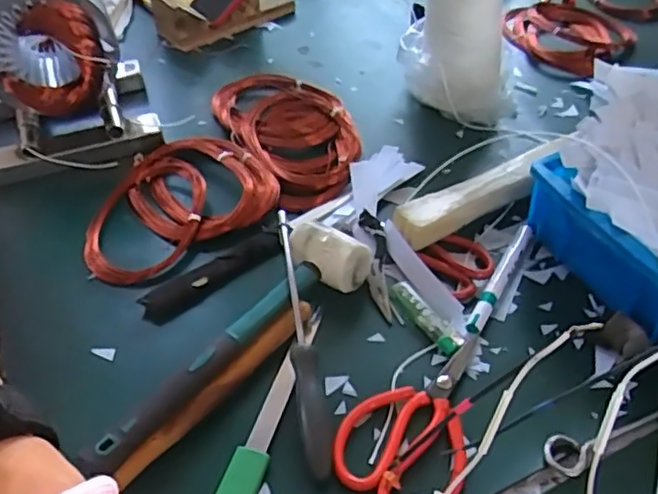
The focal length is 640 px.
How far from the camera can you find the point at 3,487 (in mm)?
219

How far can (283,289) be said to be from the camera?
1.771 feet

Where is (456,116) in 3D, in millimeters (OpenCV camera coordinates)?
(152, -155, 755)

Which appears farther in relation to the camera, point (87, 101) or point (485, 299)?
point (87, 101)

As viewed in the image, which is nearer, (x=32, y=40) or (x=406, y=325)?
(x=406, y=325)

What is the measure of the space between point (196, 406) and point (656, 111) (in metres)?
0.480

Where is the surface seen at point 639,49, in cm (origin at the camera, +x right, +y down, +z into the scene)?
(43.7, -27.8, 89.3)

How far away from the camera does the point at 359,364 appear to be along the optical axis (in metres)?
0.524

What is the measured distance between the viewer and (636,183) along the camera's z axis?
0.550 meters

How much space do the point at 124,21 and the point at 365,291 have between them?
65.5cm

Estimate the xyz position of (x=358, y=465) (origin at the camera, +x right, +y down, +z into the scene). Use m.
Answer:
(0.021, 0.157, 0.457)

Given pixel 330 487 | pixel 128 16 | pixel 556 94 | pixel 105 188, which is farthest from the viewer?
pixel 128 16

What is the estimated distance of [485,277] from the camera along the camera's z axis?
575mm

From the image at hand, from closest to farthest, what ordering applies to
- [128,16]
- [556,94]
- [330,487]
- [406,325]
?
[330,487] → [406,325] → [556,94] → [128,16]

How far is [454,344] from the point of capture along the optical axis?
0.527 meters

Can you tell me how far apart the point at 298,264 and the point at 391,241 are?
96mm

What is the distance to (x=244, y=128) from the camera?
720mm

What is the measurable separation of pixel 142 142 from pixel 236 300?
0.860ft

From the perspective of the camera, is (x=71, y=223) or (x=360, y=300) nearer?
(x=360, y=300)

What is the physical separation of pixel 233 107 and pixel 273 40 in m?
0.207

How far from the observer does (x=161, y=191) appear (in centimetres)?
68.3

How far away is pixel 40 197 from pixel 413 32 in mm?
482

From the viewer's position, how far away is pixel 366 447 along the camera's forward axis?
1.538 ft
